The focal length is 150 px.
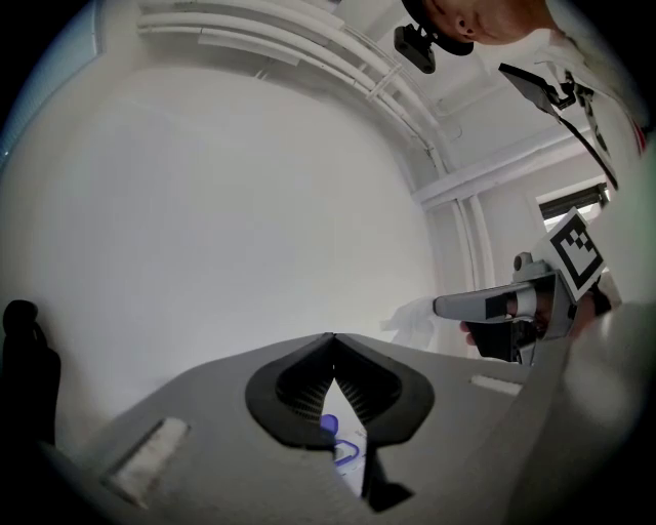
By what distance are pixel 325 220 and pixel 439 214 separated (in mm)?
1522

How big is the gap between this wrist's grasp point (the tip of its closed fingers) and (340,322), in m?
0.603

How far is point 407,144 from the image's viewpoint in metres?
1.680

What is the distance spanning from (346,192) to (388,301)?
27.18 inches

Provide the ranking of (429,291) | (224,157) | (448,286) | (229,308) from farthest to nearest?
(448,286)
(429,291)
(224,157)
(229,308)

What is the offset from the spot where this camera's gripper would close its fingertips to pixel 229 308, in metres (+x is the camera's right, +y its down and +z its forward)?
(-0.337, 0.105, 0.338)

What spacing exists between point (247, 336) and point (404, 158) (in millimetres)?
2123

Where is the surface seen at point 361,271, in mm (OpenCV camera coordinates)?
(167, 57, 790)

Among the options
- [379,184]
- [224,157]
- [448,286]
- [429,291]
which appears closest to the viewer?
[224,157]

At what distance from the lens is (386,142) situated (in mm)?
1356

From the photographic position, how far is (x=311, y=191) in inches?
27.97

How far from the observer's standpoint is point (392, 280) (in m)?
0.922

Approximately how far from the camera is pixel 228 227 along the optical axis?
1.602 ft

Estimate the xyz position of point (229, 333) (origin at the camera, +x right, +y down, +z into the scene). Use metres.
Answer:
(-0.328, 0.242, 0.430)

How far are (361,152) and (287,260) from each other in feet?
3.360

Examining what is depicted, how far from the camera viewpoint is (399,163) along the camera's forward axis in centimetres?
137.7

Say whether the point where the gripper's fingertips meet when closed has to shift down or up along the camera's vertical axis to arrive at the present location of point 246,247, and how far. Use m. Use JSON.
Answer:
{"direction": "up", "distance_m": 0.099}

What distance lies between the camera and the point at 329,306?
65.2 centimetres

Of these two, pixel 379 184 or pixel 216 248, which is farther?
pixel 379 184

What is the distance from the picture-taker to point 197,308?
1.287 ft

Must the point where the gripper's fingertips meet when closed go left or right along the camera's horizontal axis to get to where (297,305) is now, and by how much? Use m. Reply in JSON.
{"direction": "left", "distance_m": 0.129}

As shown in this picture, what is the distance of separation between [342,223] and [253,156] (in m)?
0.533

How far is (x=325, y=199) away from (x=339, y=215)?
11.1cm

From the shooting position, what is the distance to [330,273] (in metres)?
0.686

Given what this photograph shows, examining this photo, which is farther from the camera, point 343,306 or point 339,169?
point 339,169

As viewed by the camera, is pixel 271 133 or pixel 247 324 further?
pixel 271 133

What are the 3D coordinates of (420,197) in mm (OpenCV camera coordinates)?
(910, -626, 1345)
